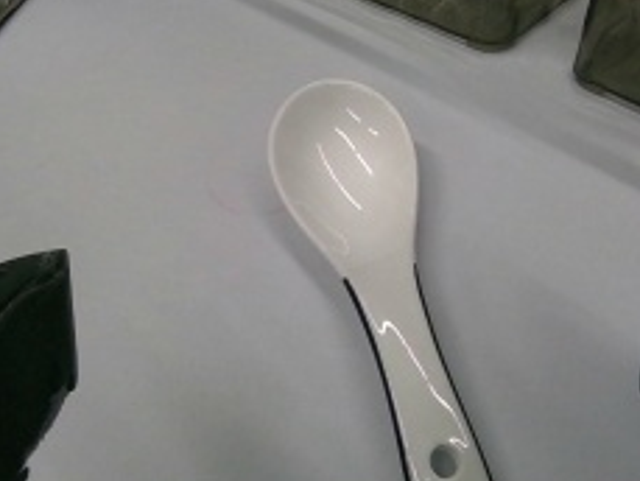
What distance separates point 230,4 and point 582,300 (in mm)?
196

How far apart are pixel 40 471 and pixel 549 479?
0.378 ft

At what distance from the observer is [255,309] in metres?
0.165

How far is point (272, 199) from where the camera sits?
0.190 m

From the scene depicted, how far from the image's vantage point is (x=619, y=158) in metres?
0.184

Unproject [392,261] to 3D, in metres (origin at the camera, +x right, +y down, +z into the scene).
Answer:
(0.019, 0.006, 0.166)

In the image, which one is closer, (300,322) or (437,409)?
(437,409)

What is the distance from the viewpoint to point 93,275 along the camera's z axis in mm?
178

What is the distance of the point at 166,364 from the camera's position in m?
0.157

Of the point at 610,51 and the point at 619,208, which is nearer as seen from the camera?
the point at 619,208

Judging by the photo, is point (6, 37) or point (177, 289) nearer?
point (177, 289)

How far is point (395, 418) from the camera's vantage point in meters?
0.138

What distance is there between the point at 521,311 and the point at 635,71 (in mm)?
92

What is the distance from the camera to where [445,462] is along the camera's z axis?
13.2cm

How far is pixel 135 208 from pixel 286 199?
0.178 feet

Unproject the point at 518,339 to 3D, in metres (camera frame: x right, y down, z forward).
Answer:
(0.048, 0.024, 0.151)

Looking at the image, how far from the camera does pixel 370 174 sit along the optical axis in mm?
182

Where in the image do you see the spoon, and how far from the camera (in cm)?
[370,255], 17.0 cm
